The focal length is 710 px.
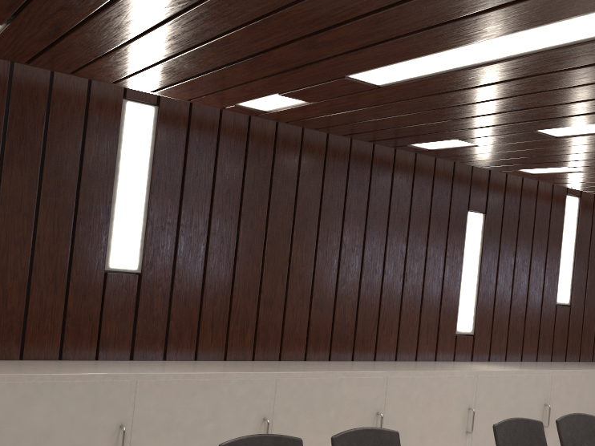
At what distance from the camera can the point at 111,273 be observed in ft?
14.3

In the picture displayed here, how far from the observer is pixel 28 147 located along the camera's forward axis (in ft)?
13.4

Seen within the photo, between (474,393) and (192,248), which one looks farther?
(474,393)

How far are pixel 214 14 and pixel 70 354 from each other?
251 centimetres

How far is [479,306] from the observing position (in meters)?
6.17

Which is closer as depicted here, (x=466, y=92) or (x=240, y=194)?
(x=466, y=92)

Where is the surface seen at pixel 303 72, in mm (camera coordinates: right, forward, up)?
(27, 3187, 668)

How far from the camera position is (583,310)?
6.99m

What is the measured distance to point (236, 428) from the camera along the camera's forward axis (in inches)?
173

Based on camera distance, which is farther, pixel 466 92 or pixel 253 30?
pixel 466 92

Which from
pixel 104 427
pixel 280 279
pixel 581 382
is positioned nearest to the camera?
pixel 104 427

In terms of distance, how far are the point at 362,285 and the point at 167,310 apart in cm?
160

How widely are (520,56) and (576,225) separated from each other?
4.69m

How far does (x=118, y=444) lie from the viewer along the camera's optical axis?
397 centimetres

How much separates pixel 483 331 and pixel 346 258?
167 centimetres

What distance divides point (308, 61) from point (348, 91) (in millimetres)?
504

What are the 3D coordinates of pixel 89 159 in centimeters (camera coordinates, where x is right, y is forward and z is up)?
(-124, 428, 38)

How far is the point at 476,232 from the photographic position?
20.2 feet

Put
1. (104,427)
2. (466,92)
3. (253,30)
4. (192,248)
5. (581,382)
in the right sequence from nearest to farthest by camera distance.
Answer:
(253,30)
(466,92)
(104,427)
(192,248)
(581,382)

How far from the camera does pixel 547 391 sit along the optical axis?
19.9ft

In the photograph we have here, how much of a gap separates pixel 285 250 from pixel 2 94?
2088 millimetres

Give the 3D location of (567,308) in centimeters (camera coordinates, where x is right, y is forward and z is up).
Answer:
(262, 684, -83)

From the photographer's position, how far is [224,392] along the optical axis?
4335 millimetres
